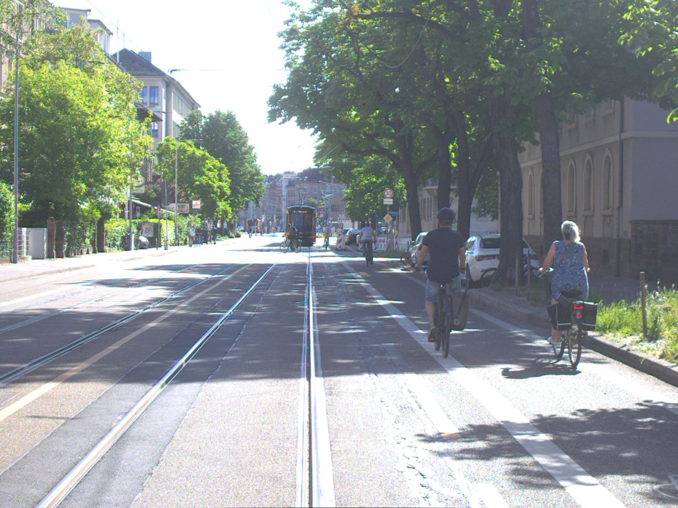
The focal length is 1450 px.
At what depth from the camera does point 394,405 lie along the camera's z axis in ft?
41.5

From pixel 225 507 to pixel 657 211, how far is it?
34.1m

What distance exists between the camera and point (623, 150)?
43.6 metres

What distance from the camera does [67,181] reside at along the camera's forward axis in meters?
65.2

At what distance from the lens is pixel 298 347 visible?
18.5 m

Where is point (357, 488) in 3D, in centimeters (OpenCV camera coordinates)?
(11, 139, 869)

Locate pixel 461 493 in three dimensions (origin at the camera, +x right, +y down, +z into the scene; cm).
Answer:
(72, 141, 860)

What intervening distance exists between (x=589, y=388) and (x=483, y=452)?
4898mm

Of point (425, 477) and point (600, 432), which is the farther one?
point (600, 432)

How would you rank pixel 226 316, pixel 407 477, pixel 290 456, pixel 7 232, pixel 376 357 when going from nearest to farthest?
pixel 407 477 < pixel 290 456 < pixel 376 357 < pixel 226 316 < pixel 7 232

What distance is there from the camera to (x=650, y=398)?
14.0 metres

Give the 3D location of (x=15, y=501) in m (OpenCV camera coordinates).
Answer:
(-1.80, 1.37, 8.07)

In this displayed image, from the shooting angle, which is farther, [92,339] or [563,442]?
[92,339]

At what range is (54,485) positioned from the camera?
344 inches

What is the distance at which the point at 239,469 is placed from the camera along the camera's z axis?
364 inches

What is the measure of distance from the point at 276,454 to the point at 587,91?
80.1ft

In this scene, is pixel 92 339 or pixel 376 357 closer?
pixel 376 357

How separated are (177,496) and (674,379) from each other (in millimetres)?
8966

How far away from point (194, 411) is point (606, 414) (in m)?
3.55

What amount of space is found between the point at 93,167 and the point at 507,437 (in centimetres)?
5623

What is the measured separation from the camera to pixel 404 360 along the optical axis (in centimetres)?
1706

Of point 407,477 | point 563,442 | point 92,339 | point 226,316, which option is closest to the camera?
point 407,477

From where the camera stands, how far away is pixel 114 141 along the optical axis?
6781 cm
